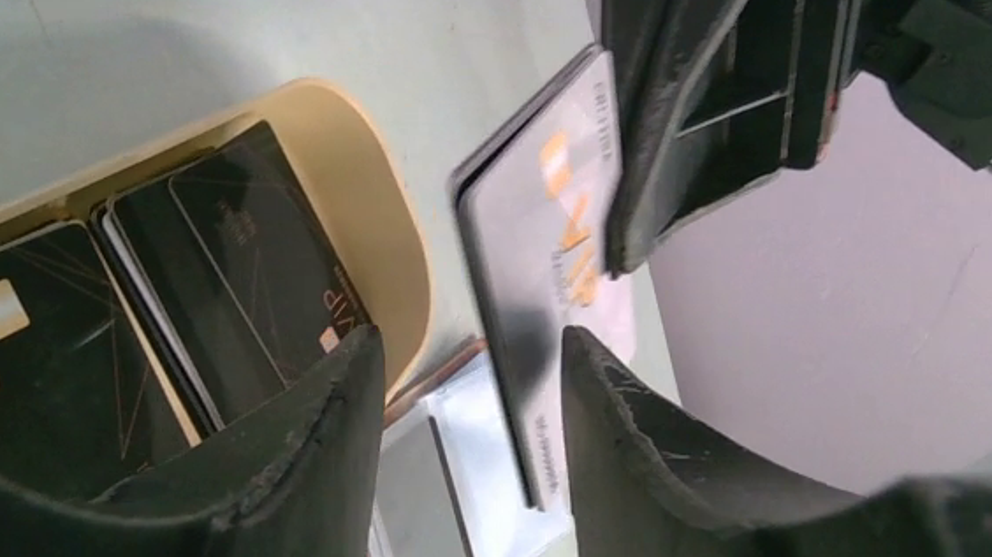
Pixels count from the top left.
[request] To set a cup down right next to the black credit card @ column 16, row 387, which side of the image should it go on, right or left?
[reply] Left.
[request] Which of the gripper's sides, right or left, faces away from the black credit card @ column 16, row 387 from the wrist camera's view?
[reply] Right.
